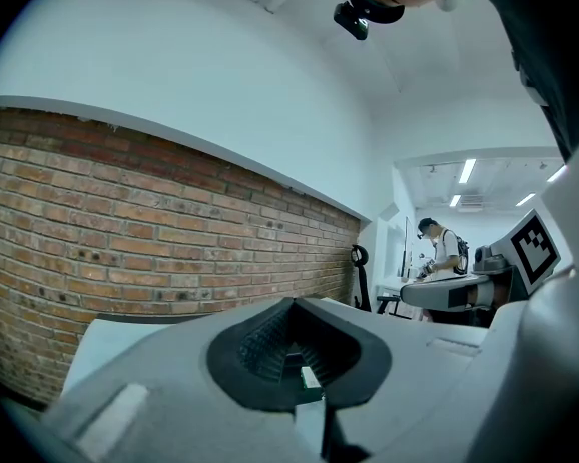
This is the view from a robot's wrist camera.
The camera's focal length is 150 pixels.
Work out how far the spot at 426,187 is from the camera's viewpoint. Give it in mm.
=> about 3372 mm
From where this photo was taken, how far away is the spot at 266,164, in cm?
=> about 59 cm
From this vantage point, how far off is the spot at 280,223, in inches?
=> about 32 in
